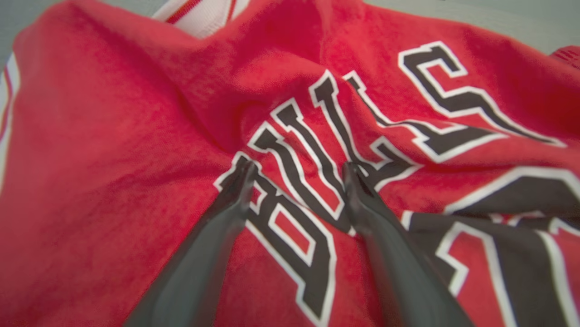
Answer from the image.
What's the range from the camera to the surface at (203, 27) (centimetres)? 13.2 cm
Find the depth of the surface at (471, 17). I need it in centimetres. 15.7 cm
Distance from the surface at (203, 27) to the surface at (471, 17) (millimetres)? 190 mm
